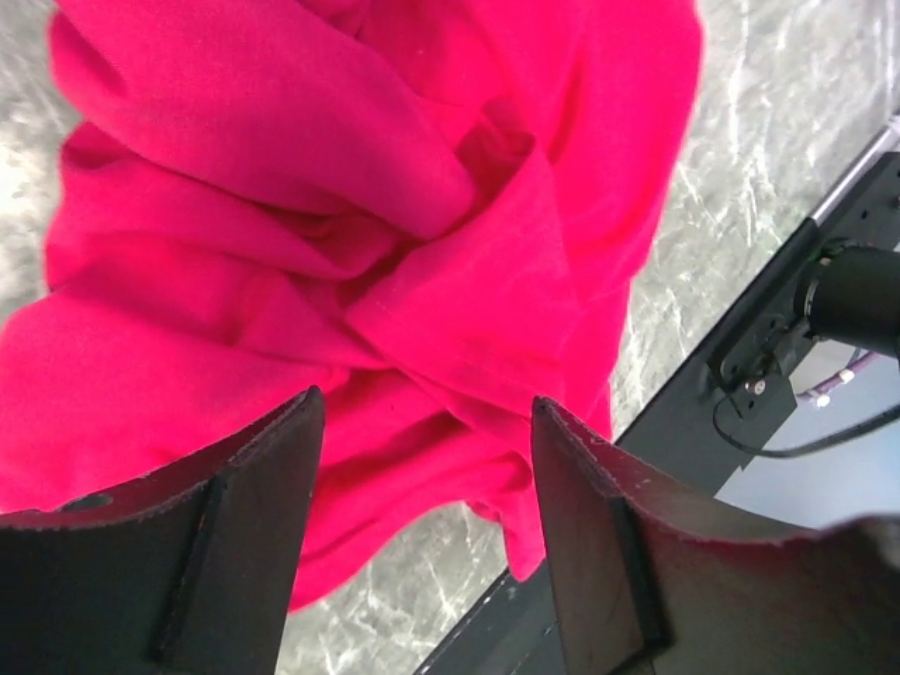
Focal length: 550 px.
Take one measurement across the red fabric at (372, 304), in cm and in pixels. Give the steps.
True size ≈ 23.6 cm
Opposite edges: (34, 304), (626, 304)
Size in the image = 626 - 34 = 592 px
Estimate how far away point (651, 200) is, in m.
0.247
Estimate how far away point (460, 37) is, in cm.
20.0
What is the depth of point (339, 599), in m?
0.270
